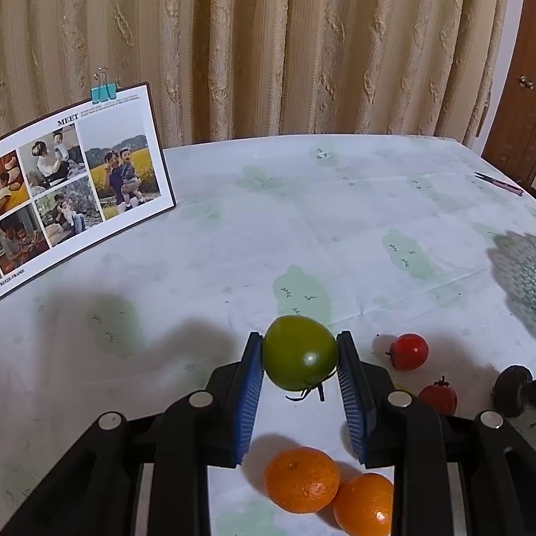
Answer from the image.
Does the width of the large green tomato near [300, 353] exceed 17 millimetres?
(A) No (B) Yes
B
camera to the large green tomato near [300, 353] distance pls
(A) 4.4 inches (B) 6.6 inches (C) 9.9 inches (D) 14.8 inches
A
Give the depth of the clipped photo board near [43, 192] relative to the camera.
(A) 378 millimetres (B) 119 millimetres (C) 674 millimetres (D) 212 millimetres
D
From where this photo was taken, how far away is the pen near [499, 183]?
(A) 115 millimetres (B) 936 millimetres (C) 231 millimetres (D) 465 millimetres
D
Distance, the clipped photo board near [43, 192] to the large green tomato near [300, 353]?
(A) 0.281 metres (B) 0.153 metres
A
